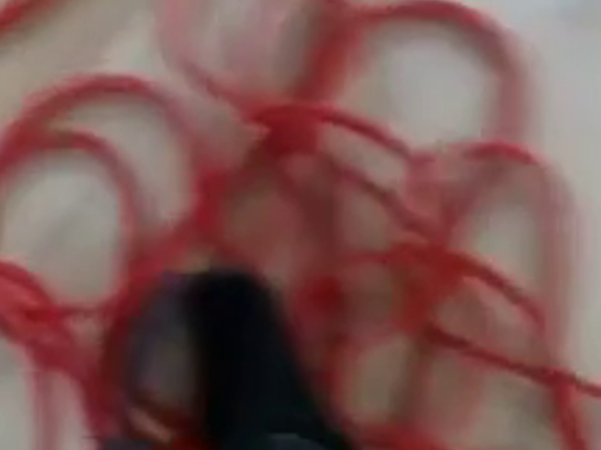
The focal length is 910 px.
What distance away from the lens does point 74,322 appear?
0.13 metres

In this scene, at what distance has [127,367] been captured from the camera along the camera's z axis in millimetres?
130

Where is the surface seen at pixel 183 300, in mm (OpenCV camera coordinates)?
(-17, 11, 129)

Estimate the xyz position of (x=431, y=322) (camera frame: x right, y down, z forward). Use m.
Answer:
(0.018, 0.014, 0.132)

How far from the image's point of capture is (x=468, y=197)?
132mm

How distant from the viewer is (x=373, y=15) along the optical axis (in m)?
0.13

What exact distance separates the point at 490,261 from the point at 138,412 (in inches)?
2.12

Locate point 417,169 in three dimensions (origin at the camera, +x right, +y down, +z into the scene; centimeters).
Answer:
(1.5, -0.7, 13.2)

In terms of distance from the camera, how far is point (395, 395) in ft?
0.43

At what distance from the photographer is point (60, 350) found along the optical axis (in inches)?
5.25

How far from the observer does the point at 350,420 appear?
5.23 inches

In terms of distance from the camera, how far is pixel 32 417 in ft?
0.44

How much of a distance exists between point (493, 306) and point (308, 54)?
4.3cm

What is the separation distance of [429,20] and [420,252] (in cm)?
3.2

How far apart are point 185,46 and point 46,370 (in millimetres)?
53

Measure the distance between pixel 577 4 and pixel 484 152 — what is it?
22mm

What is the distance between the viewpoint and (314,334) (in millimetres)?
132
